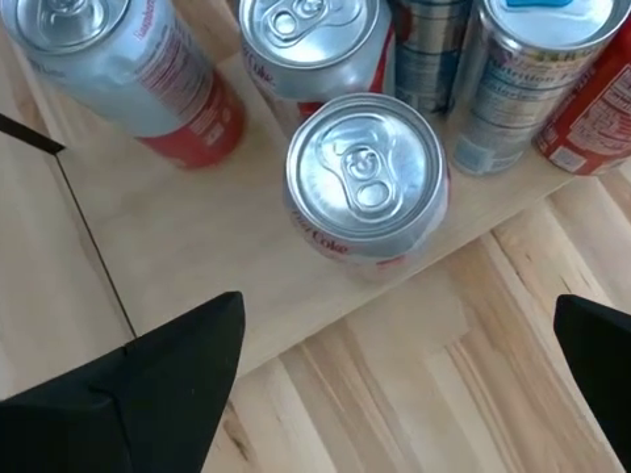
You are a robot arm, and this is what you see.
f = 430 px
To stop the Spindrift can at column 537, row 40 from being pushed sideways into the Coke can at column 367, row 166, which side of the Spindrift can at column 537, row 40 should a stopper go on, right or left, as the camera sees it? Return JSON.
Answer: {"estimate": "left"}
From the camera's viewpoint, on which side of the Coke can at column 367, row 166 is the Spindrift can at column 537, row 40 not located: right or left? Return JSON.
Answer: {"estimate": "left"}
